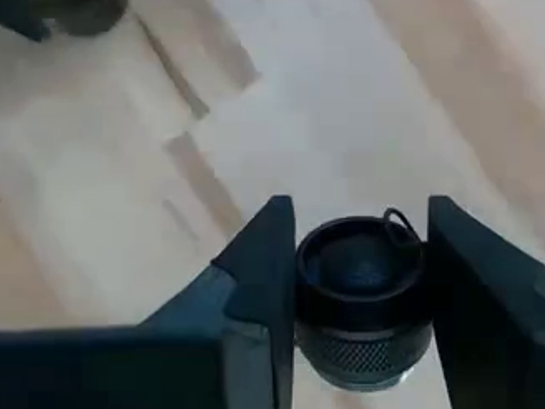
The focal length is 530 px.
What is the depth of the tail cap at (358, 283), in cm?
9.4
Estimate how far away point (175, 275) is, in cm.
21.2
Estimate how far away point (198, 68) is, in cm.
21.6
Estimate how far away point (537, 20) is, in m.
0.210
